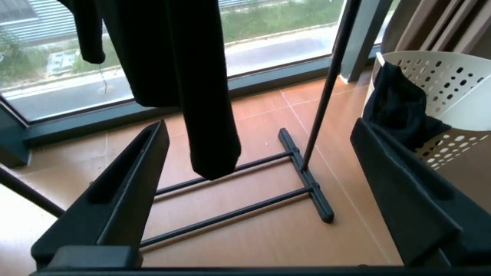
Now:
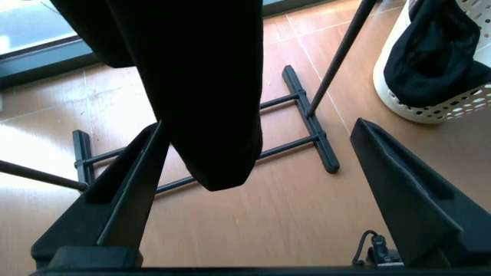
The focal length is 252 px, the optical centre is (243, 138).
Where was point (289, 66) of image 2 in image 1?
[284, 128]
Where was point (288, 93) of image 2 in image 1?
[283, 150]
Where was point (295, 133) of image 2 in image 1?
[291, 185]
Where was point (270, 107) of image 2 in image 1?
[268, 163]
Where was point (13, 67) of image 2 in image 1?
[46, 129]
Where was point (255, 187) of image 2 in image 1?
[255, 236]
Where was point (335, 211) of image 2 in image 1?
[334, 260]
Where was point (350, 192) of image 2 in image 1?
[347, 240]
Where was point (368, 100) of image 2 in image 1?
[355, 157]
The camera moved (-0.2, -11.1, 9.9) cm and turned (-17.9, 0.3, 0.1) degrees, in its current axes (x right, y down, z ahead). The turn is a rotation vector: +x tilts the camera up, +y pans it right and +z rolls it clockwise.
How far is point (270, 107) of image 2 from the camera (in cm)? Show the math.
Match in image 1: (268, 163)
Lens distortion: small
With the camera's turn undone = (268, 163) rotated by (17.9, -0.3, -0.1) degrees = (267, 83)
Disparity in y = 83 - 107 = -24 px
Pixels from centre = 83 - 138 = -55 px
Depth = (focal length · move down - pixels from centre · move ahead) / disparity = (252 · (-11.1) - (-55) · 9.9) / (-24) = (-2797.2 - (-544.5)) / (-24) = -2252.7 / (-24) = 93.9 cm
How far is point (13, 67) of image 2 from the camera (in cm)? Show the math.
Match in image 1: (46, 129)
Lens distortion: small
With the camera's turn undone = (46, 129) rotated by (17.9, -0.3, -0.1) degrees = (31, 47)
Disparity in y = 47 - 67 = -20 px
Pixels from centre = 47 - 138 = -91 px
Depth = (focal length · move down - pixels from centre · move ahead) / disparity = (252 · (-11.1) - (-91) · 9.9) / (-20) = (-2797.2 - (-900.9)) / (-20) = -1896.3 / (-20) = 94.8 cm
